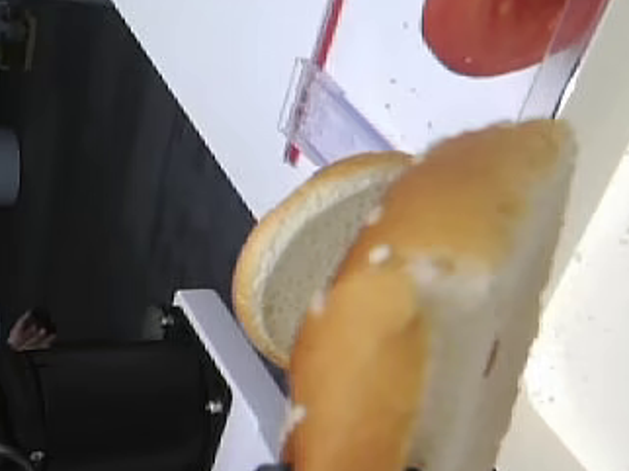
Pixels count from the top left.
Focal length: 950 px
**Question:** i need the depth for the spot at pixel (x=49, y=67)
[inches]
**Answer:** The spot at pixel (x=49, y=67) sits about 144.5 in away.

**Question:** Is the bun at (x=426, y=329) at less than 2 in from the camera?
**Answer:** no

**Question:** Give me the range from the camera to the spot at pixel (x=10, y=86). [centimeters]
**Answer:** I'd say 373.7 cm.

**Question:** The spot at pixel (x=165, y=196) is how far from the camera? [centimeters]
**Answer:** Looks like 265.5 cm.

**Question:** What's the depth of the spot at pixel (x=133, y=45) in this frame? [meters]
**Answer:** Depth: 2.839 m.

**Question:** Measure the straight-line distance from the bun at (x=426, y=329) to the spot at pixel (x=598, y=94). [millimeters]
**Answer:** My estimate is 197 mm.

